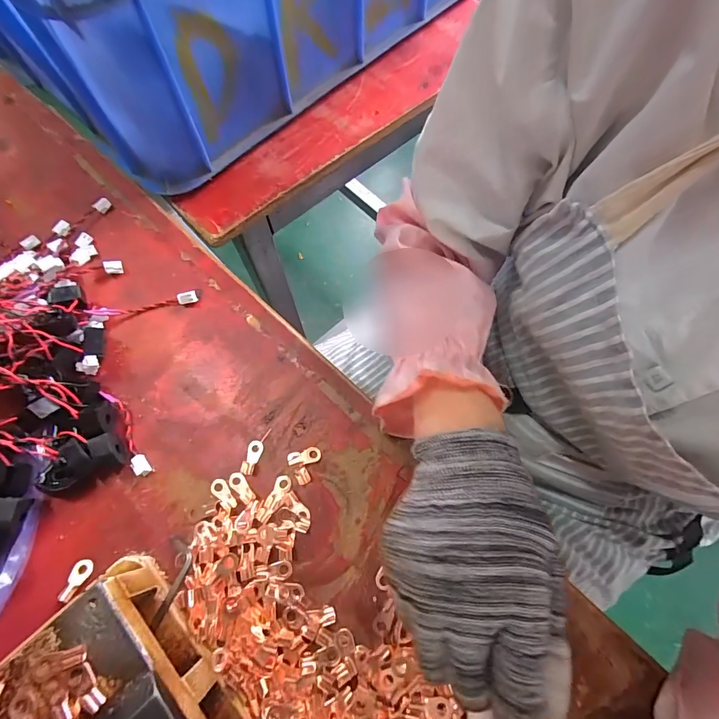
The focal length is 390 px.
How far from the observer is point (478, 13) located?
18.5 cm

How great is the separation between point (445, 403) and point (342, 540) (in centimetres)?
13.0

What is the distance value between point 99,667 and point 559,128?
1.176 feet

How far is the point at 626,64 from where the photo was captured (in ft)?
0.515

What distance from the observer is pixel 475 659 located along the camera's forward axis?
0.499 feet

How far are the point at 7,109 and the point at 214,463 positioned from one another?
483 mm

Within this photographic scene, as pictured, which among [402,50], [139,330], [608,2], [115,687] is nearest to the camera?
[608,2]

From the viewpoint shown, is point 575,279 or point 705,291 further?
point 575,279

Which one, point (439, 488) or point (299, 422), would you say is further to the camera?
point (299, 422)

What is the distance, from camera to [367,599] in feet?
0.866

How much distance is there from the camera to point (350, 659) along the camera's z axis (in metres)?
0.250

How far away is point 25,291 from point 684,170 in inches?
16.82

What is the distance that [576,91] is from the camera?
0.561ft

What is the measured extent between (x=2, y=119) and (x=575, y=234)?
596 mm

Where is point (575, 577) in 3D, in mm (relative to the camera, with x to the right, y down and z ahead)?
(209, 211, 373)

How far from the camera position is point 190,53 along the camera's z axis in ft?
1.092

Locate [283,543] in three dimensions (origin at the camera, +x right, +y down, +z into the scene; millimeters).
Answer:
(-54, 131, 274)

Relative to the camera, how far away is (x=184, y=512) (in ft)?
0.933

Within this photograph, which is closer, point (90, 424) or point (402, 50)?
point (90, 424)

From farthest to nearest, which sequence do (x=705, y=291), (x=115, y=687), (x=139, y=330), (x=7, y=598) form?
(x=139, y=330) > (x=7, y=598) > (x=115, y=687) > (x=705, y=291)

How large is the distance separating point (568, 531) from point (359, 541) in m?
0.235

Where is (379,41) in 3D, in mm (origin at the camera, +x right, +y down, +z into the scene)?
(25, -386, 467)

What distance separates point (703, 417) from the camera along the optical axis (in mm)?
197
